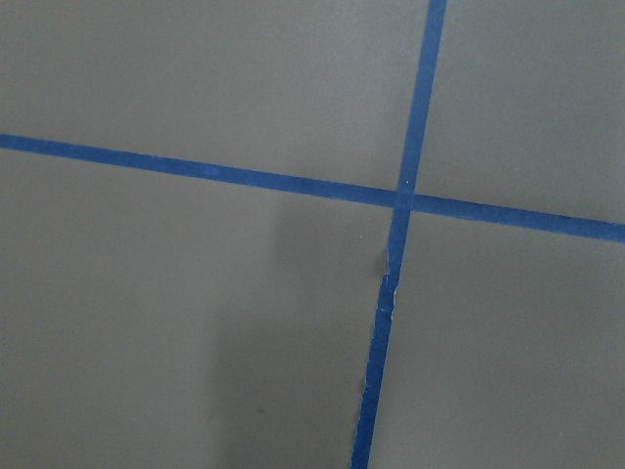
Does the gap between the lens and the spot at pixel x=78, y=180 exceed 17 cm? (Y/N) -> Y
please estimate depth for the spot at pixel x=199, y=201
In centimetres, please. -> 28.7 cm
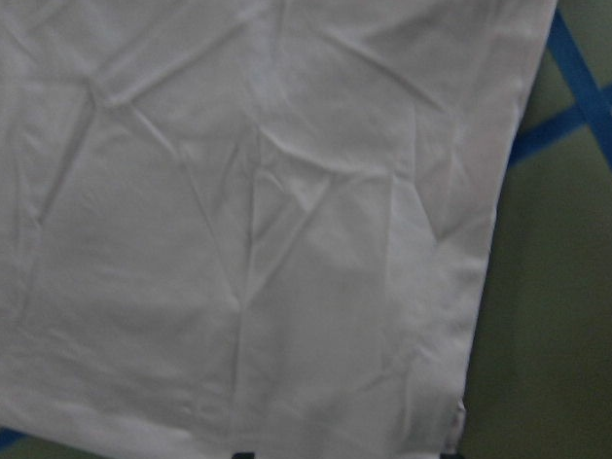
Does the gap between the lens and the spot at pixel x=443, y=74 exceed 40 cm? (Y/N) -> N
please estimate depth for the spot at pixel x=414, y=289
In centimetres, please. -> 20.7 cm
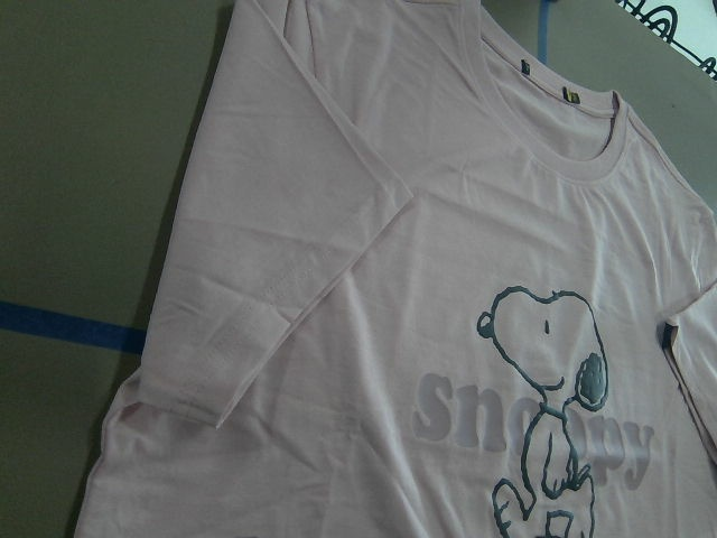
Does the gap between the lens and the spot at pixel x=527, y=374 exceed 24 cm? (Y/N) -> Y
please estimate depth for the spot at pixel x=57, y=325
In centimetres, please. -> 20.3 cm
